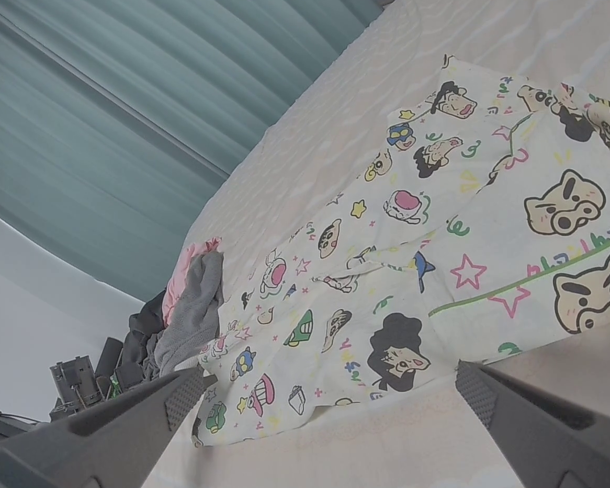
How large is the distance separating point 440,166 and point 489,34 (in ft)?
0.888

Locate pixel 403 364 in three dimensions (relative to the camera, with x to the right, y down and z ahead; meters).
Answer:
(0.070, 0.087, 0.178)

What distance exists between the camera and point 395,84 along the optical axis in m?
0.430

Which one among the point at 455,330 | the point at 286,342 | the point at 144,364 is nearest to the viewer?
the point at 455,330

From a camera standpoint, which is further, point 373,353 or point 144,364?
point 144,364

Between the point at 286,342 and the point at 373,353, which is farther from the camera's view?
the point at 286,342

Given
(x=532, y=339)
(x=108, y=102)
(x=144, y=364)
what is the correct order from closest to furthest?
(x=532, y=339)
(x=144, y=364)
(x=108, y=102)

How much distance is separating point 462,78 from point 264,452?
46.0 cm

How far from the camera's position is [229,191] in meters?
1.163

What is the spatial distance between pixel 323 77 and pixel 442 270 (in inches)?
41.79

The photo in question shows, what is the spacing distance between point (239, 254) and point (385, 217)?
42.4 cm

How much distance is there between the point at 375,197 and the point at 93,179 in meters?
2.052

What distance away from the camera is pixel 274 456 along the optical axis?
23.4 cm

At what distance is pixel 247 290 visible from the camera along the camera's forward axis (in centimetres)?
46.3

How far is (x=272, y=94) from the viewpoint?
1378 mm

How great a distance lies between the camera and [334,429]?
0.662ft

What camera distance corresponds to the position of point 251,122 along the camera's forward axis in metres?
1.474

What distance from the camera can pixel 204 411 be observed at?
1.156 ft

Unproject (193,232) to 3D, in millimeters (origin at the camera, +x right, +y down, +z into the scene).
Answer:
(-599, -59, 1408)

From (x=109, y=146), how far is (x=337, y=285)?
186.4 cm

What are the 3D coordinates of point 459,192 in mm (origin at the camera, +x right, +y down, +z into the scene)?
(141, -47, 221)

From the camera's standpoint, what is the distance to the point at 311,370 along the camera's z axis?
0.252m

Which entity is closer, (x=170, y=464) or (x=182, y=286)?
(x=170, y=464)
